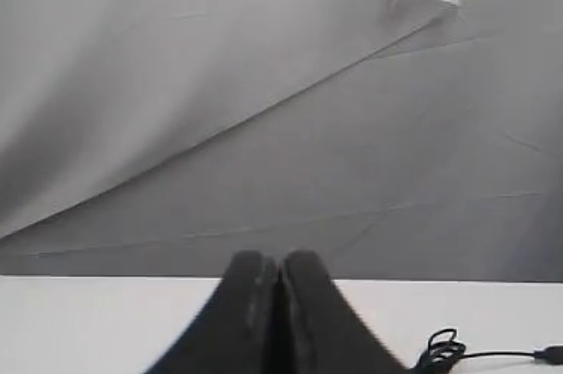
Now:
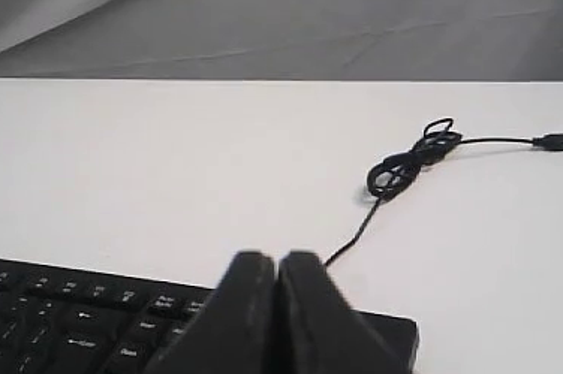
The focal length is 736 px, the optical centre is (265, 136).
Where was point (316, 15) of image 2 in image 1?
[319, 195]
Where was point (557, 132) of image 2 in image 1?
[557, 344]
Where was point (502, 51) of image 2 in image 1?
[501, 231]
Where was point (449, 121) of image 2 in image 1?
[453, 332]
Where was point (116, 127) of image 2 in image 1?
[126, 333]
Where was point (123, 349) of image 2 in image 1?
out of view
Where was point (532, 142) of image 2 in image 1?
[533, 356]
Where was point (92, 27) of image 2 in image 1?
[102, 207]
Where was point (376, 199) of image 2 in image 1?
out of view
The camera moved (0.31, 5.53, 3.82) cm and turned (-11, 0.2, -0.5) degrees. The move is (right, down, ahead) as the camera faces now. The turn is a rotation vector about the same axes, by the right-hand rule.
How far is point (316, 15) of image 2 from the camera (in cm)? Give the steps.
In image 1: (319, 195)
Lens distortion: small
Corrected for the turn = (319, 195) rotated by (11, -0.2, 0.5) degrees = (317, 54)
Shift in y = 54 - 15 = 39 px
Pixels from centre = 54 - 136 = -82 px
Depth = (focal length * move down - pixels from centre * move ahead) / shift = (736 * 5.53 - (-82) * 3.82) / 39 = (4070.08 - (-313.24)) / 39 = 4383.32 / 39 = 112.4 cm
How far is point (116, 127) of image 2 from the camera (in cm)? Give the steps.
In image 1: (126, 333)
Lens distortion: small
Corrected for the turn = (126, 333) rotated by (11, -0.2, 0.5) degrees = (127, 186)
Shift in y = 186 - 127 = 59 px
Pixels from centre = 186 - 136 = 50 px
Depth = (focal length * move down - pixels from centre * move ahead) / shift = (736 * 5.53 - 50 * 3.82) / 59 = (4070.08 - 191) / 59 = 3879.08 / 59 = 65.7 cm
